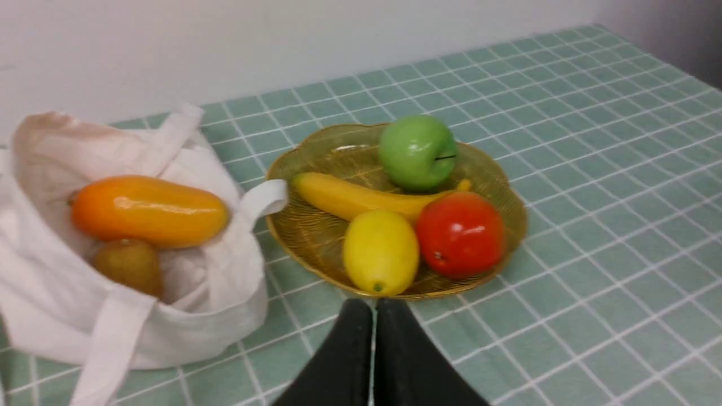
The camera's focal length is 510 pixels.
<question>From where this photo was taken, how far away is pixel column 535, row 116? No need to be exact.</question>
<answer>27 inches.</answer>
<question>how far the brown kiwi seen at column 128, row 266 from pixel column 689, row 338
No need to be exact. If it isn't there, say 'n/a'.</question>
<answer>18 inches.</answer>
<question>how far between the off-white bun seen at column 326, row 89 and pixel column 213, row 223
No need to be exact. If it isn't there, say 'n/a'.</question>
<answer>n/a</answer>
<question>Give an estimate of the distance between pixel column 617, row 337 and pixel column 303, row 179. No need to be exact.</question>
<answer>12 inches.</answer>
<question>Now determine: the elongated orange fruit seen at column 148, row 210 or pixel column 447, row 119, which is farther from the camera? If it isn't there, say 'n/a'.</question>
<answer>Pixel column 447, row 119.</answer>
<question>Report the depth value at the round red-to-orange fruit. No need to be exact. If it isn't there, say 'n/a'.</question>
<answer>16 inches.</answer>
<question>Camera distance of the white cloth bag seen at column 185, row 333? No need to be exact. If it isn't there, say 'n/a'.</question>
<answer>13 inches.</answer>
